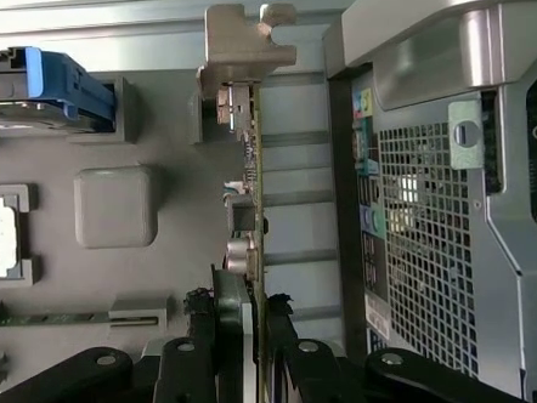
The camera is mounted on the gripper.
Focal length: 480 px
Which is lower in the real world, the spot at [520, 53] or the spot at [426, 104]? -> spot at [426, 104]
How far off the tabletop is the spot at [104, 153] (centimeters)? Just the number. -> 0.0
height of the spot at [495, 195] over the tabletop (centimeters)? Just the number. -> 15.0
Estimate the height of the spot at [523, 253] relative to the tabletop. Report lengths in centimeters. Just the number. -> 16.1
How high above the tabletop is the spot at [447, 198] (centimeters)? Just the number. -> 12.4
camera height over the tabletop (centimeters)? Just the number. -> 31.7
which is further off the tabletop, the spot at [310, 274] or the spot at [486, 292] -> spot at [486, 292]
